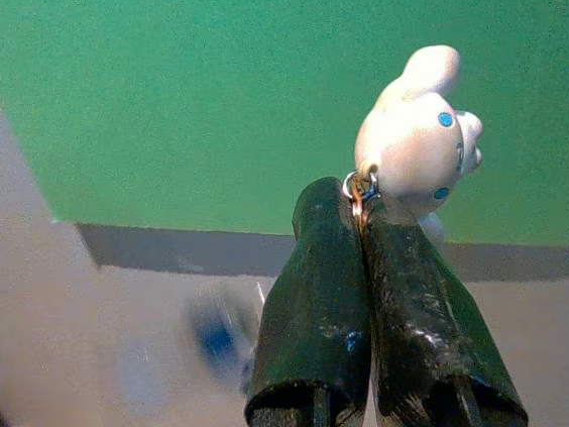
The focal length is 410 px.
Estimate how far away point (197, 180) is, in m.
0.316
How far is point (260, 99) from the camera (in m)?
0.271
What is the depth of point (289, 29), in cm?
24.5
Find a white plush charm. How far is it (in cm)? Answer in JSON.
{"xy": [418, 141], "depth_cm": 10.0}
